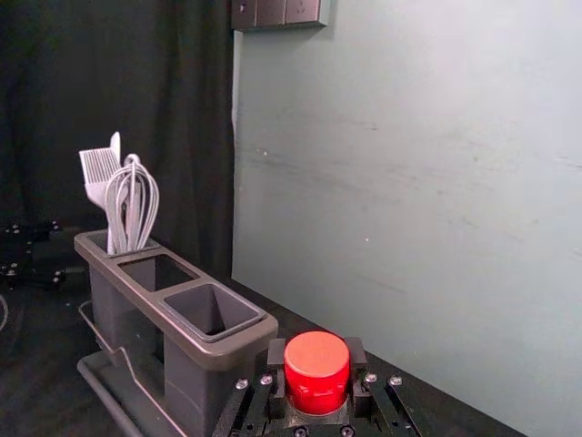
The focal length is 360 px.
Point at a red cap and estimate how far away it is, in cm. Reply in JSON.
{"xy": [316, 372], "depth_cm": 12.3}
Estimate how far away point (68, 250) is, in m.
0.701
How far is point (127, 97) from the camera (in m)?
0.838
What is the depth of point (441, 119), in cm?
65.7
